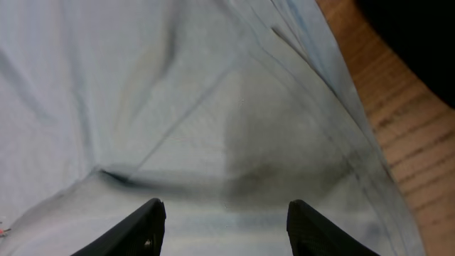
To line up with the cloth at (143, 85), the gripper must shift left.
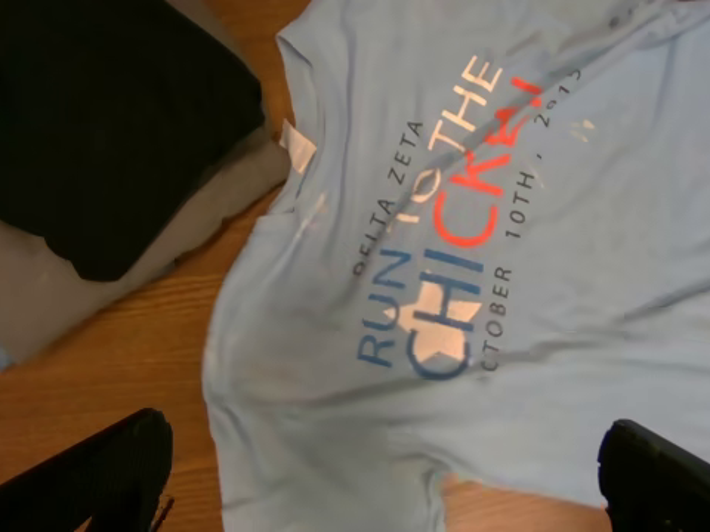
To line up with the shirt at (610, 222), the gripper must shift right.
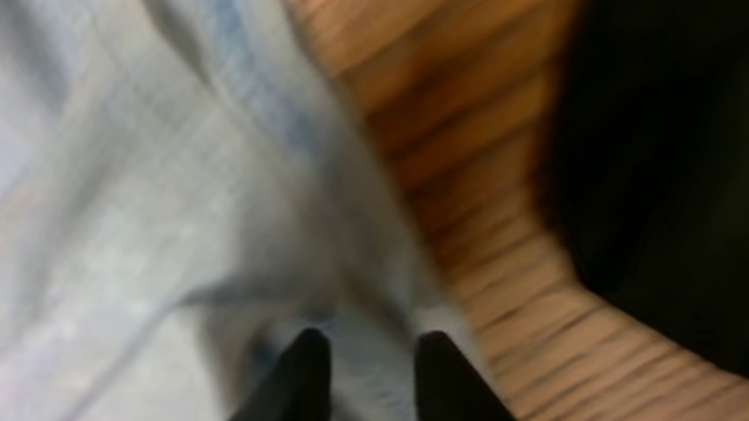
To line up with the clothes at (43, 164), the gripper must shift left.
